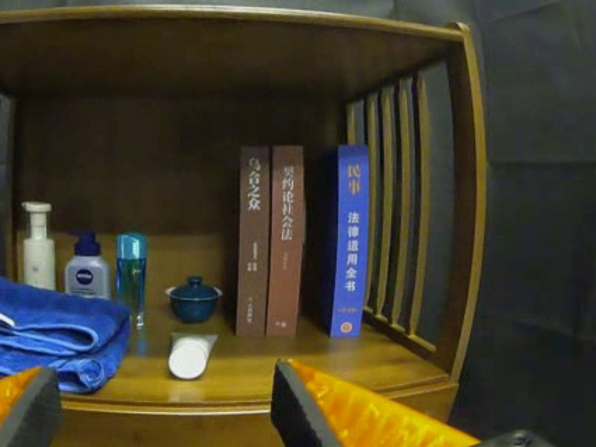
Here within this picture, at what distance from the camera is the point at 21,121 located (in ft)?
2.011

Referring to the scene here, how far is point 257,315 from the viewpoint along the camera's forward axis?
1.828ft

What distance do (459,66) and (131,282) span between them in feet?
1.604

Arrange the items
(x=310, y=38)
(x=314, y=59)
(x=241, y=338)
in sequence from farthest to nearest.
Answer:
(x=241, y=338), (x=314, y=59), (x=310, y=38)

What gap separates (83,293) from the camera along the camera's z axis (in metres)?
0.562

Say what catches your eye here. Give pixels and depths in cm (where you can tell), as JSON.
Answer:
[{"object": "little dark blue pot", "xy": [192, 299], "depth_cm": 58.1}, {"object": "white bottle", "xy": [37, 245], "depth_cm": 51.9}, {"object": "folded blue towel", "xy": [28, 334], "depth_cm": 36.0}, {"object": "countertop", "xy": [268, 373]}, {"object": "thin teal bottle", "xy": [131, 272], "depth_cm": 55.9}]

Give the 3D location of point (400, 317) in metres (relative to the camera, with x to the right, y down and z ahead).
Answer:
(0.135, 0.135, 0.567)

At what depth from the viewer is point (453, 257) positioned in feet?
1.425

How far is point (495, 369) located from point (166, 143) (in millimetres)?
905

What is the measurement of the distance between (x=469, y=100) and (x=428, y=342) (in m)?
0.301

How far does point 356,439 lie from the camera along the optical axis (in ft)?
0.323

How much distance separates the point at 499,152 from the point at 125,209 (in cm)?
81.8

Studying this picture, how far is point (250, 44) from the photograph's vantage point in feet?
1.393

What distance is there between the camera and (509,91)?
3.110 ft

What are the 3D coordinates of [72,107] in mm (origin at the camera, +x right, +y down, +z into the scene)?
(-347, -210, 633)

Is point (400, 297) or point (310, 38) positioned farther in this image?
point (400, 297)

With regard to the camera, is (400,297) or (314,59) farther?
(400,297)

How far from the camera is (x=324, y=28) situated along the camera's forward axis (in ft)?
1.266
